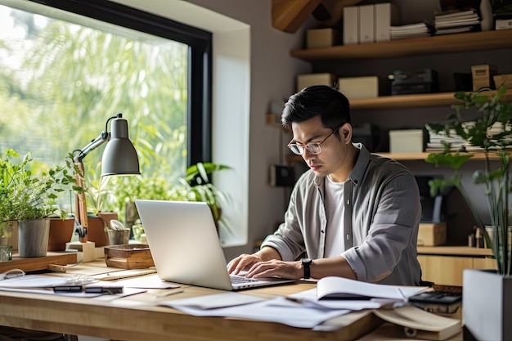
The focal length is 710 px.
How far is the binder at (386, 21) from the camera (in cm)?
455.5
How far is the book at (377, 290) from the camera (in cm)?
195.2
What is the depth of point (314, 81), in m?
4.805
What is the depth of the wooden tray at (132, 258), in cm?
276.4
